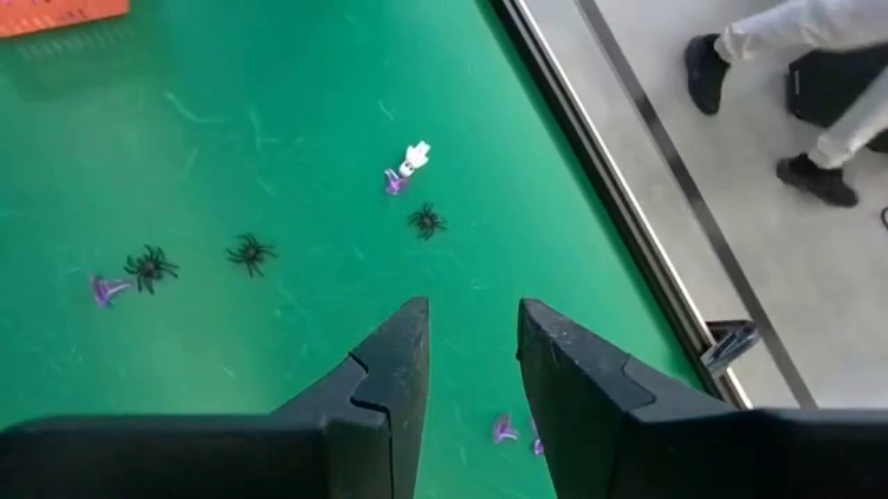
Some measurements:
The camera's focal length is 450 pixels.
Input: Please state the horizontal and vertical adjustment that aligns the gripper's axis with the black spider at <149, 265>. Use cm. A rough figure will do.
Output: 22 left / 7 down
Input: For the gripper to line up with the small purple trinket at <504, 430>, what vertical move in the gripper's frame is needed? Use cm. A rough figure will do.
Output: 21 down
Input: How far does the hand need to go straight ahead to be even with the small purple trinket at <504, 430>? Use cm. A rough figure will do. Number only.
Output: 20
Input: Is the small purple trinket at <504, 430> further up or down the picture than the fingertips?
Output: down
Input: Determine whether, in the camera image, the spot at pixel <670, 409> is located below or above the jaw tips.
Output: below
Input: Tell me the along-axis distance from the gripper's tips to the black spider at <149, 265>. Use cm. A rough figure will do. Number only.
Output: 20
